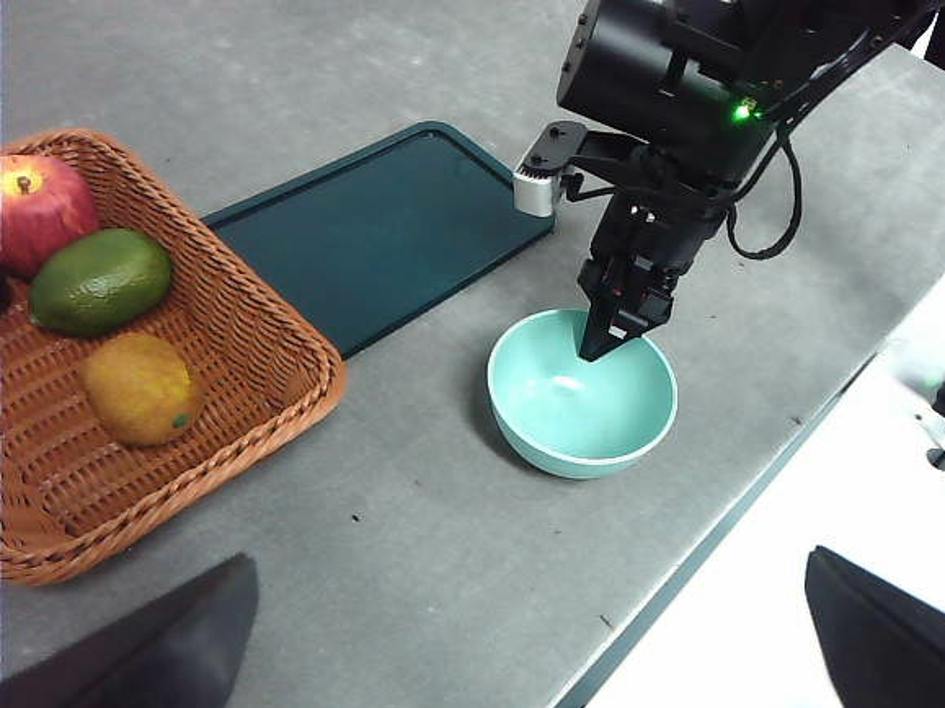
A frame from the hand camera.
[request] Does 20 centimeters of forward motion undershoot the wicker basket at pixel (82,496), in terms of where the gripper's fingertips end up? Yes or no?
[reply] yes
[request] In this view, are the fingertips located to the right of the green fruit at pixel (110,276)? Yes or no?
[reply] yes
[request] Can you tell if your hand is to the left of the wicker basket at pixel (82,496)? Yes or no?
[reply] no
[request] Would the gripper's fingertips be past the green fruit at pixel (110,276) after a 57 centimeters push forward? Yes or no?
[reply] yes
